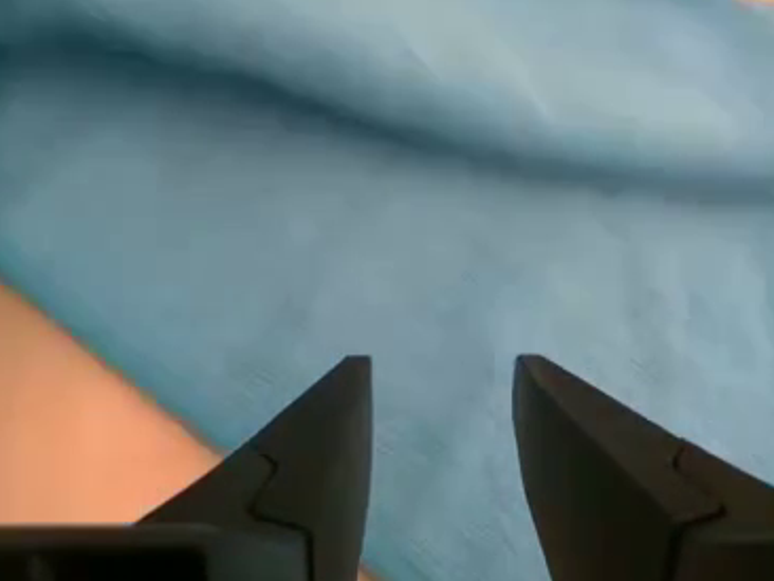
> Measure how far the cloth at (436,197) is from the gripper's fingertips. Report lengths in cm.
9.4cm
